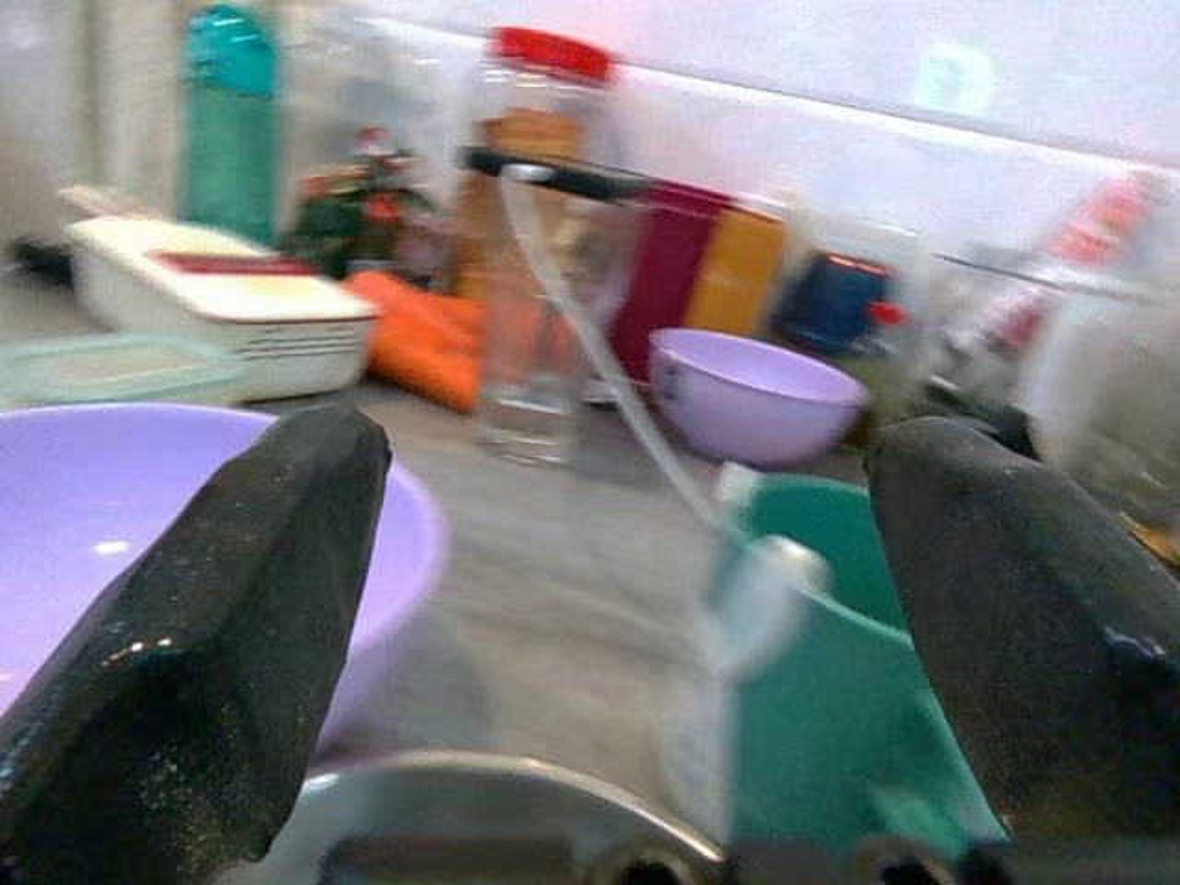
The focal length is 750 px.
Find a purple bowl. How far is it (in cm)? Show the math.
Pixel: (756, 404)
Edges: (652, 381), (850, 425)
Apparent span = √((850 − 652)² + (425 − 381)²) = 203 px
Physical span ≈ 13.0 cm
Distance from the camera = focal length × physical span / apparent span = 750 × 13.0 / 203 = 48.0 cm
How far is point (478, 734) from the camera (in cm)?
22.5
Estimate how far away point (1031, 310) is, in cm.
52.2
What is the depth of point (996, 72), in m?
0.565
